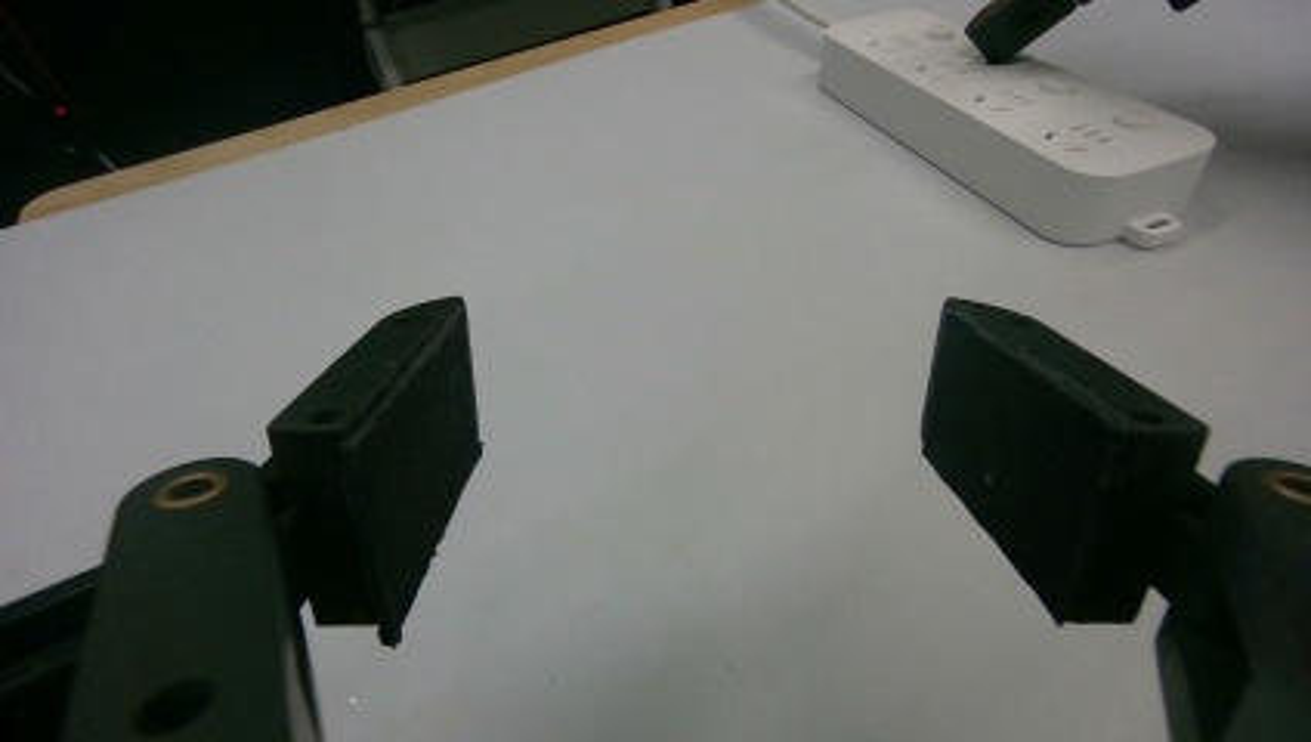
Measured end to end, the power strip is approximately twenty centimetres.
